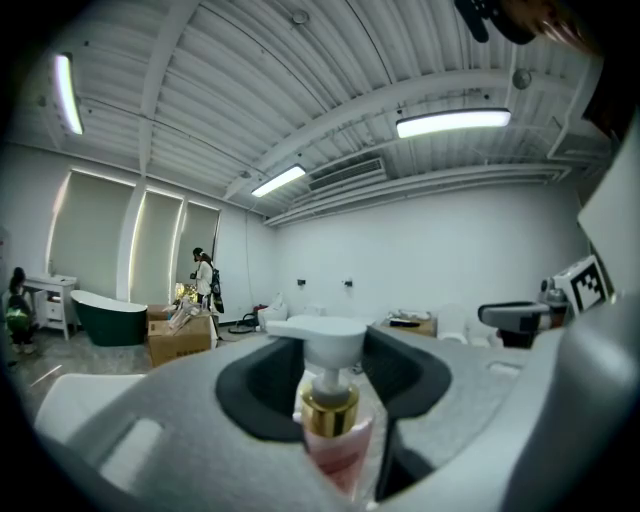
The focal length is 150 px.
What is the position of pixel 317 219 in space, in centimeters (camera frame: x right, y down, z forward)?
(-23.1, -72.6, 339.5)

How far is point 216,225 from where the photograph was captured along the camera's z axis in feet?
9.745

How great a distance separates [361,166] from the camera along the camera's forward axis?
6.579ft

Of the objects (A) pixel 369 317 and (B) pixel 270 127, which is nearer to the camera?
(B) pixel 270 127

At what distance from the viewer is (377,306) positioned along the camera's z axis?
94.07 inches

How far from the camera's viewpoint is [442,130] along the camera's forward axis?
1032mm

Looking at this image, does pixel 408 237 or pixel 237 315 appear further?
pixel 237 315

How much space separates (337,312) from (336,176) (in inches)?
95.10

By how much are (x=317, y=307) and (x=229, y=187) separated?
9.764 feet

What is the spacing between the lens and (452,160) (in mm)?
1795

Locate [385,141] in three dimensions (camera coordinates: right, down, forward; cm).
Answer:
(71.2, -135.8, 156.6)

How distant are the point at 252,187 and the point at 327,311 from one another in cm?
294.5

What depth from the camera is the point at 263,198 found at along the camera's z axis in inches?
128.13

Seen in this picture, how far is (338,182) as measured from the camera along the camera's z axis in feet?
7.574

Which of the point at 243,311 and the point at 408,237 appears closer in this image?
the point at 408,237

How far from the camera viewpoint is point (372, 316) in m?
2.402

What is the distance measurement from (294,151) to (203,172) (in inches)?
71.35
